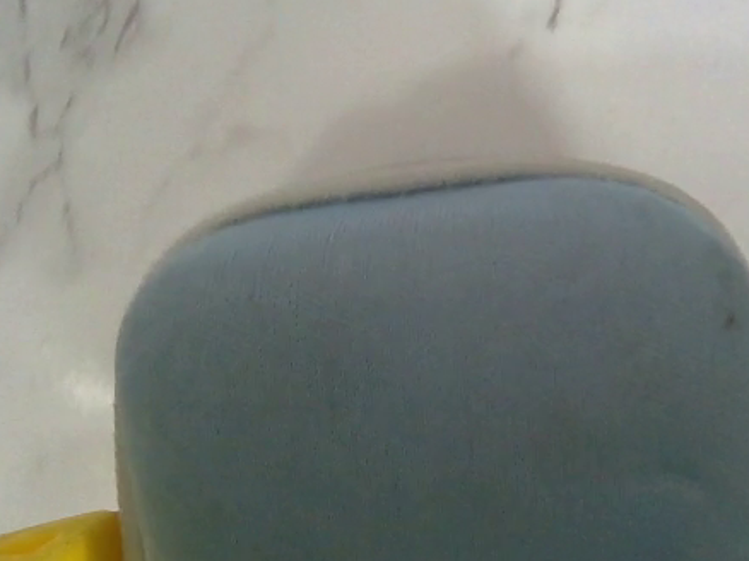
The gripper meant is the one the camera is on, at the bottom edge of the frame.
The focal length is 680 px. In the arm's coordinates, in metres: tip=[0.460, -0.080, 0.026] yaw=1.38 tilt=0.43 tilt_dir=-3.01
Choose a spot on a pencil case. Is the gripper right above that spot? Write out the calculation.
Pencil case: pixel (471, 442)
Going straight down, the gripper lands at: (474, 552)
Error right in the image ~ 0.002 m
Error up in the image ~ 0.020 m
Image right, in the arm's axes = (cos(yaw), sin(yaw)) = (cos(1.38), sin(1.38)) = (0.190, 0.982)
Image up, in the arm's axes = (-sin(yaw), cos(yaw)) = (-0.982, 0.190)
Move = error right * image right + error up * image up = 0.002 * (0.190, 0.982) + 0.020 * (-0.982, 0.190) = (-0.019, 0.006) m
Target = tip + move = (0.460, -0.080) + (-0.019, 0.006) = (0.441, -0.074) m
Length of the move = sqrt((-0.019)**2 + 0.006**2) = 0.01992 m
Lined up (within 0.02 m)? 0.01992 < 0.02, so yes
